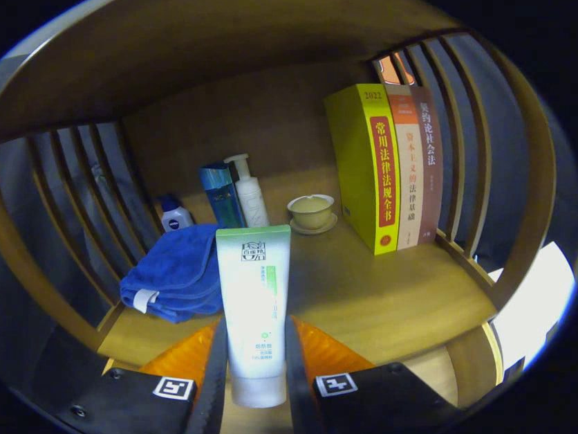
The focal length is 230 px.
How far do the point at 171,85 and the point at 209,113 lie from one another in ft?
0.34

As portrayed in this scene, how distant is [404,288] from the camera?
0.865 ft

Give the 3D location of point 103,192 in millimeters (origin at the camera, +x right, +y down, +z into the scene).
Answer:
(-335, -60, 311)

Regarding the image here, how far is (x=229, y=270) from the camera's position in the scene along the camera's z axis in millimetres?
113

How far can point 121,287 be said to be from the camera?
10.72 inches

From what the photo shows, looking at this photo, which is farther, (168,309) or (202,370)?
(168,309)

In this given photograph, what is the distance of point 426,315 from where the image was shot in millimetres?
212

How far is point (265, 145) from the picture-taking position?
426 mm

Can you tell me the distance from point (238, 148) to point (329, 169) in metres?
0.19

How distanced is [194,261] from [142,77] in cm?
34.4

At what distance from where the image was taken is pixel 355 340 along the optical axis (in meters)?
0.21

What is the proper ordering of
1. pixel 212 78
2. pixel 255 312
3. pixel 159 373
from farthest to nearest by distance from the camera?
pixel 212 78
pixel 255 312
pixel 159 373

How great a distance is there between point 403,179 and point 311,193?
21.8 centimetres

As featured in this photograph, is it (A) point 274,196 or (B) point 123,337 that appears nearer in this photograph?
(B) point 123,337

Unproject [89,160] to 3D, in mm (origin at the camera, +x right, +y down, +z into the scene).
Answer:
(-352, -128, 279)

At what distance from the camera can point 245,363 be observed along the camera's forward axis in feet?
0.33

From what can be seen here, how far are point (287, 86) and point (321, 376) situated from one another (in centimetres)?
47.5

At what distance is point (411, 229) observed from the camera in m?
0.33

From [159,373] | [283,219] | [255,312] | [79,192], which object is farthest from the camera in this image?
[283,219]

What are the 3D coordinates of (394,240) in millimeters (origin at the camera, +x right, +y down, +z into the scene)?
(171, 40, 335)

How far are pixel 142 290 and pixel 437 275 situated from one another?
43.5cm

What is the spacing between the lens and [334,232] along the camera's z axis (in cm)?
43.4

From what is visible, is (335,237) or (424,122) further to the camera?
(335,237)
